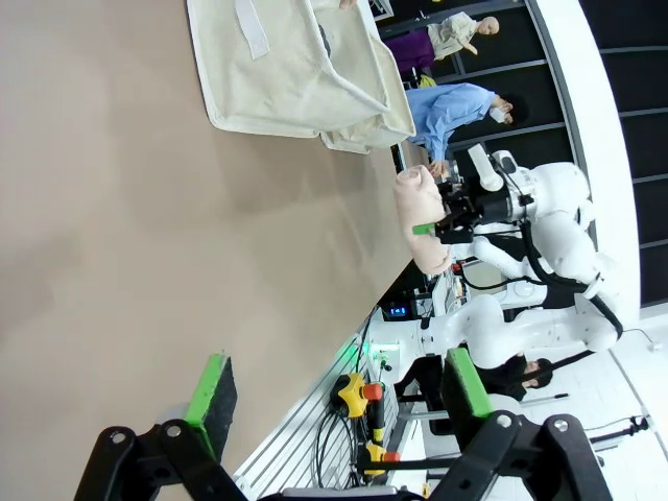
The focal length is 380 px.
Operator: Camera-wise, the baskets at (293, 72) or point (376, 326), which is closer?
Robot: The baskets at (293, 72).
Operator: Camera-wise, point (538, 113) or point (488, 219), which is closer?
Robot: Point (488, 219).
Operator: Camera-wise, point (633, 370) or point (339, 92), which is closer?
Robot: Point (339, 92).
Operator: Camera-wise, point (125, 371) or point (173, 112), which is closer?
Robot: Point (125, 371).
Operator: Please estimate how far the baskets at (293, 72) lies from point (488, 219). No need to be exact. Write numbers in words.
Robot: Four hundred forty-seven millimetres.
